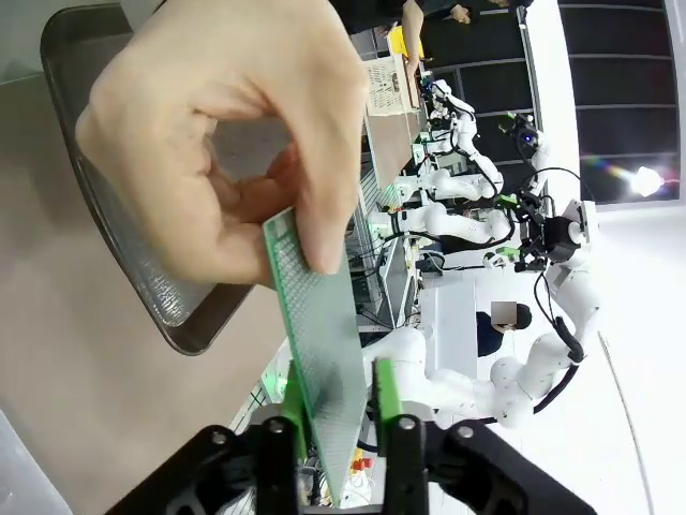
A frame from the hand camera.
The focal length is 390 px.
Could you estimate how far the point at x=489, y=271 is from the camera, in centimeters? 478.0
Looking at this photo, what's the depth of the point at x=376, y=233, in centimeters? 200.9
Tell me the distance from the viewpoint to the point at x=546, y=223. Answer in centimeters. 63.4
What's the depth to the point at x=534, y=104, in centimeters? 502.1
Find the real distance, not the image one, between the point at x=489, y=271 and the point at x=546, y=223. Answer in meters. 4.420
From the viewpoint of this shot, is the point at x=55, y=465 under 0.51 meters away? yes
